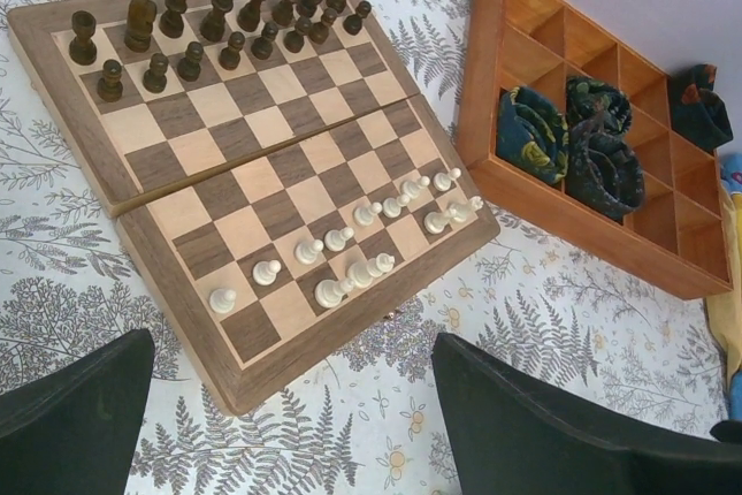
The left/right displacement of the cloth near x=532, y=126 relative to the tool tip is 21 cm to the right.
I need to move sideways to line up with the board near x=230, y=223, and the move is 5 cm to the left.
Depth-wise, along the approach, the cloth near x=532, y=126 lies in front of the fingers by 32 cm.
